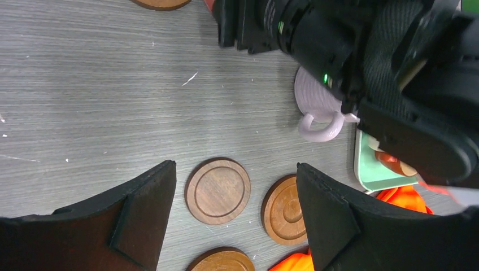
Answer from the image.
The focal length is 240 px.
Which way, and how far, should the hand shift sideways to be centered on the grooved brown wooden coaster at column 228, row 259 (cm)?
left 1.2 centimetres
Report the depth value at the grooved brown wooden coaster at column 228, row 259.
(a) 61.0 centimetres
(b) 33.4 centimetres
(b)
